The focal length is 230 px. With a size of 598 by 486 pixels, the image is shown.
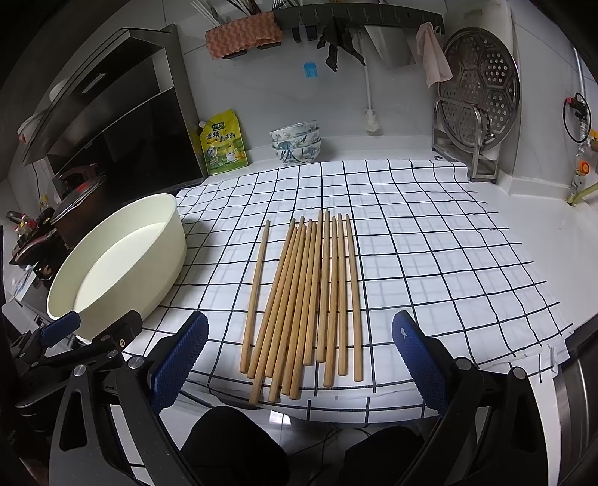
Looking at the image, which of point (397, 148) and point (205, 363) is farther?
point (397, 148)

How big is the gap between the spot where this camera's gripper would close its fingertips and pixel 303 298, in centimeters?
10.8

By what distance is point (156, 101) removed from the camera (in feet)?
1.423

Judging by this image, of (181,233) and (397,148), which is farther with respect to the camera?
(397,148)

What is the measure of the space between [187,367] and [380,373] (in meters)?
0.152

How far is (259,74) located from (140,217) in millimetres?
469

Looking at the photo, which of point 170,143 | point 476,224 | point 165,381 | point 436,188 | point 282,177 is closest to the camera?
point 165,381

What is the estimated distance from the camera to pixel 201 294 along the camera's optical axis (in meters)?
0.268

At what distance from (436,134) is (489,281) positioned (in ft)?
1.683

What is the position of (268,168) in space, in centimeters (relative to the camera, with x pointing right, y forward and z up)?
(-8.2, 56.8, 22.7)

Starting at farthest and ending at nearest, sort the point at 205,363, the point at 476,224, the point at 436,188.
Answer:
the point at 436,188 > the point at 476,224 > the point at 205,363

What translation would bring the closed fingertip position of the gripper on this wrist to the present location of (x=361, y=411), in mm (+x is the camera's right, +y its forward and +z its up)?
(48, 20, -89)

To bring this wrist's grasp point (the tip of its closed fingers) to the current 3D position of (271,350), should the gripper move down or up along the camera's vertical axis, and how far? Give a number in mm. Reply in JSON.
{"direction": "down", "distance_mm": 50}

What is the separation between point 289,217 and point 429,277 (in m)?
0.229

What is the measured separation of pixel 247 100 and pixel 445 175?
0.535 metres

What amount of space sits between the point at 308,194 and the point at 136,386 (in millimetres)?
401

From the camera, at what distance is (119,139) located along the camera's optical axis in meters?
0.496

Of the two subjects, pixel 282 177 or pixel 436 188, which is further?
pixel 282 177

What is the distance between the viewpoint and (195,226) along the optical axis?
0.400m

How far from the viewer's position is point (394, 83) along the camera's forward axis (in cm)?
44.7

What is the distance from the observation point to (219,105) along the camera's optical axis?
1.734ft

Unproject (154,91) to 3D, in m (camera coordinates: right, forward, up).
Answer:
(-0.399, 0.412, 0.449)

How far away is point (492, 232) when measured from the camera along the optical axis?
0.260 m

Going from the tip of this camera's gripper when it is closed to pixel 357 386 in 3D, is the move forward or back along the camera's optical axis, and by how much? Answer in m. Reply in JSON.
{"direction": "forward", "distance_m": 0.033}

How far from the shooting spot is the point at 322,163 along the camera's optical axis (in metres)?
0.463

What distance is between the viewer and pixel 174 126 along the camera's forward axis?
0.491 metres

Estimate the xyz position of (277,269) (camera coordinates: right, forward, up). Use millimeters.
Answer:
(-28, 277, -18)
